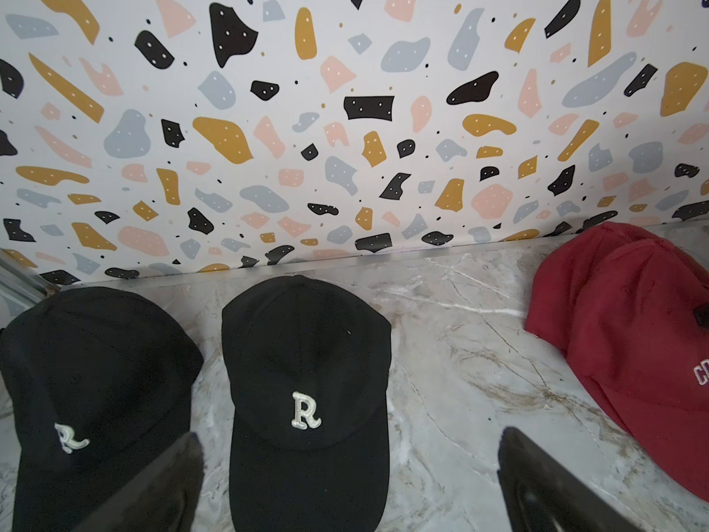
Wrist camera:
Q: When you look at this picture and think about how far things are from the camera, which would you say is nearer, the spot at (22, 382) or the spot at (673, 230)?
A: The spot at (22, 382) is nearer.
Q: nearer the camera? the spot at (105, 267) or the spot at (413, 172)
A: It looks like the spot at (413, 172) is nearer.
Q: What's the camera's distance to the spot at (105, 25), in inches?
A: About 9.6 in from the camera.
